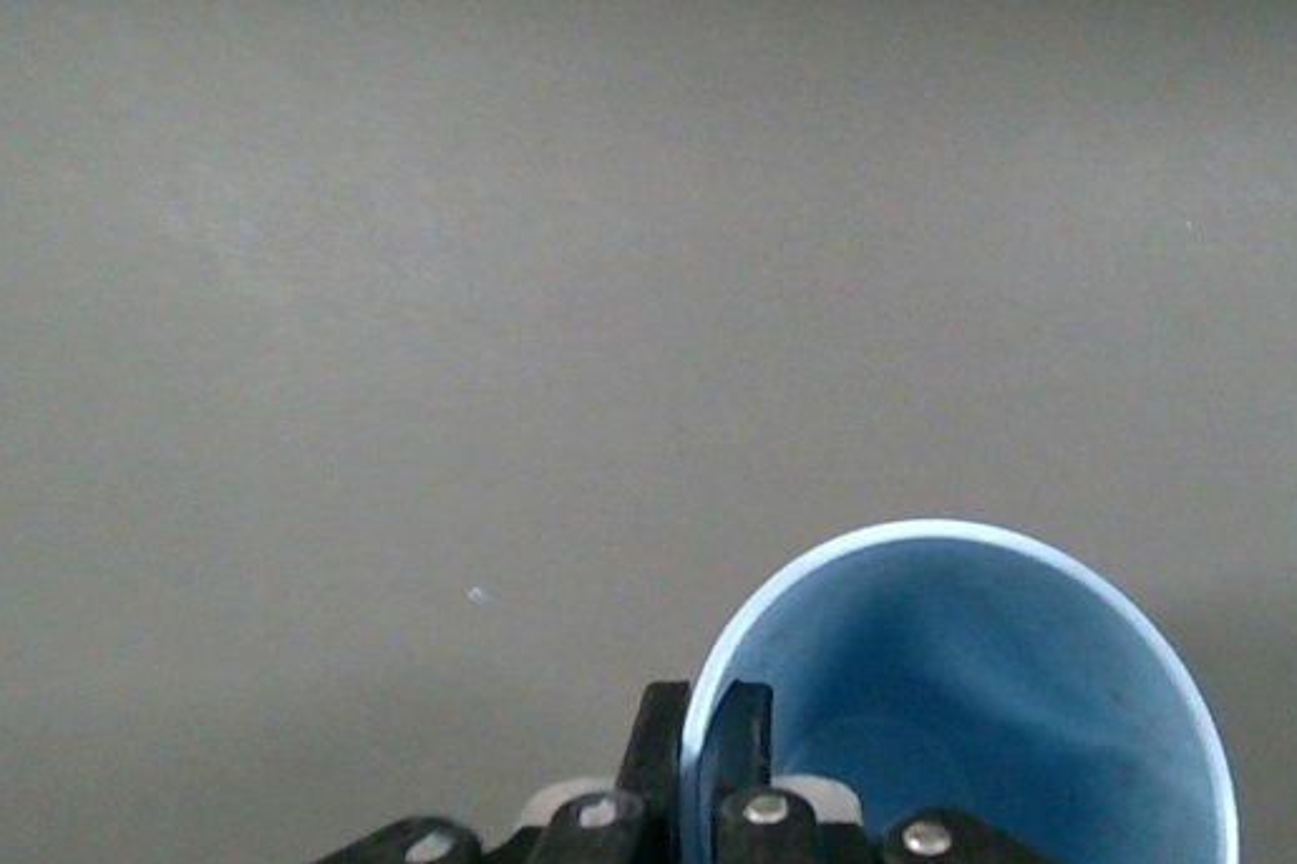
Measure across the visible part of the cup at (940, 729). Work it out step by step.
True span ≈ 8.2 cm
Endpoints: (688, 719), (1219, 741)
Span in the image = √((1219 − 688)² + (741 − 719)²) = 531 px
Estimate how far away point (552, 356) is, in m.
0.436
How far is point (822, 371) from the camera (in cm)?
44.6
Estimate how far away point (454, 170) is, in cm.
43.2
